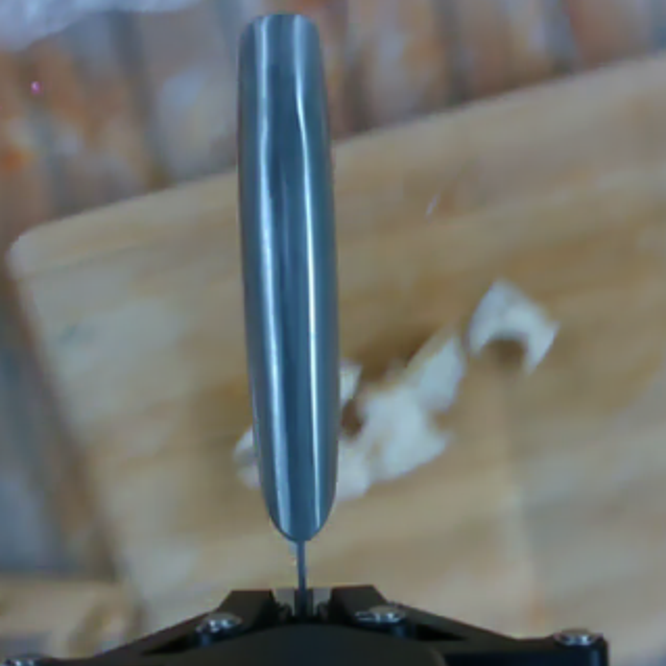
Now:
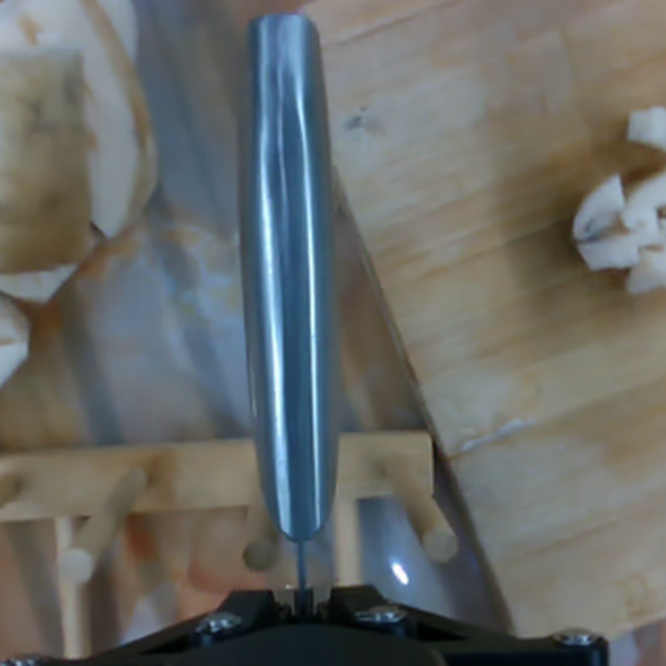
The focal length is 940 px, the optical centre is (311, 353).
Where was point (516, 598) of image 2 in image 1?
out of view
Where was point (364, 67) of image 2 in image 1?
[81, 289]
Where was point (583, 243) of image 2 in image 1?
[239, 466]
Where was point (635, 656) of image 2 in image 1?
out of view
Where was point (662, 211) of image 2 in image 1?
hidden
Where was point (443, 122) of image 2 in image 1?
[148, 340]
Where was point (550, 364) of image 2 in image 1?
[227, 543]
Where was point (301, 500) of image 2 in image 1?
on the gripper
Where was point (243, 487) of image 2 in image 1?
out of view
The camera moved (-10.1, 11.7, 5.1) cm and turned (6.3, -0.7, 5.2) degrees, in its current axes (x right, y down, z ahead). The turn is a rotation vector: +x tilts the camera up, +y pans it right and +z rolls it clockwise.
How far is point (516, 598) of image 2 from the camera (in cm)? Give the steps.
Match in image 1: out of view, so can't triangulate
Depth ≈ 32.4 cm
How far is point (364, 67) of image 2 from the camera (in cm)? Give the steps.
Match in image 1: (81, 289)
Lens distortion: small
With the camera's turn undone = (81, 289) rotated by (-6.3, 0.7, -5.2) degrees = (93, 413)
Shift in y = 413 - 67 = 346 px
Pixels from centre = 413 - 353 = 60 px
Depth = (focal length · move down - pixels from centre · move ahead) / shift = (940 · 11.7 - 60 · 5.1) / 346 = (10998 - 306) / 346 = 10692 / 346 = 30.9 cm
